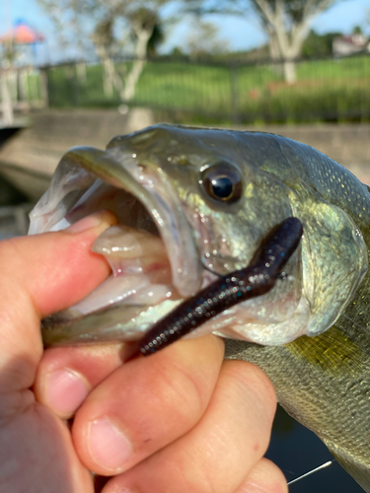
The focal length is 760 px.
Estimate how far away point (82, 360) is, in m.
0.282
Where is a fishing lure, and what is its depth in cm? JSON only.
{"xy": [228, 288], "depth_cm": 24.7}
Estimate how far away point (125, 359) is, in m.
0.288
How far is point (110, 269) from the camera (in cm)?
26.9
